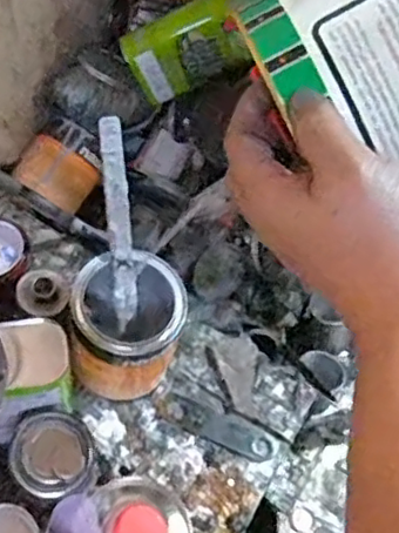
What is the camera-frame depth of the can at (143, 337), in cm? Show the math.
Edges: (135, 249), (134, 399)
True size across the line of sight ≈ 15.3 cm
Apparent size = sqrt((135 - 134)^2 + (399 - 249)^2) = 150 px
Focal length ≈ 720 px
Depth = focal length * true size / apparent size = 720 * 15.3 / 150 = 73.4 cm
